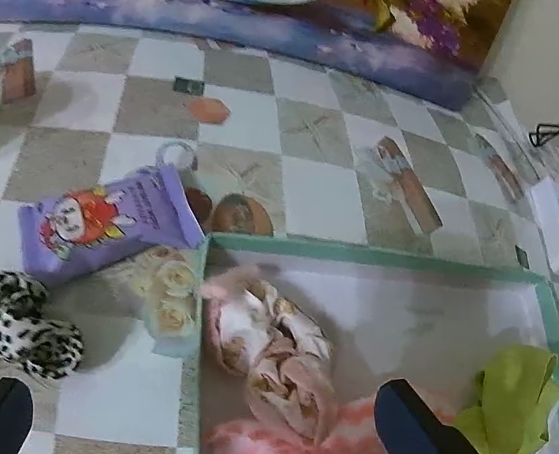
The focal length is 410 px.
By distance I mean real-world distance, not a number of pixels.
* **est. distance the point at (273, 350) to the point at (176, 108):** 19.7 cm
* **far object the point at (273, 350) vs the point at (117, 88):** the point at (117, 88)
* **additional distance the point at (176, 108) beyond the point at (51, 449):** 14.2 cm
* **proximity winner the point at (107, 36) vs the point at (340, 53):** the point at (107, 36)
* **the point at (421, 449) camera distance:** 8.3 cm
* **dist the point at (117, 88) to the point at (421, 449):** 30.5 cm
